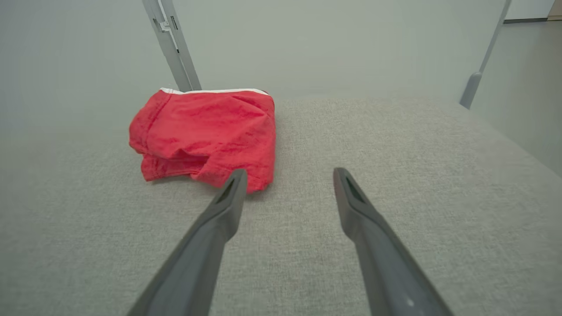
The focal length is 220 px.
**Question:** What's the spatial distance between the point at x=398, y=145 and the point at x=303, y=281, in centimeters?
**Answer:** ~19.7 cm

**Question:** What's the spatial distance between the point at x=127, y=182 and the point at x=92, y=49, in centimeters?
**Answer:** ~65.5 cm

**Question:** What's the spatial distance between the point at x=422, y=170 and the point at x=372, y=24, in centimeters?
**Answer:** ~58.4 cm

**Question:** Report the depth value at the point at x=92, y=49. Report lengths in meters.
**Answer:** ~0.636 m

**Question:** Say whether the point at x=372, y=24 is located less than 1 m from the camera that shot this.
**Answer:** yep

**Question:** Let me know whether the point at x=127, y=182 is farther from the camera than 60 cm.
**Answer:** nope

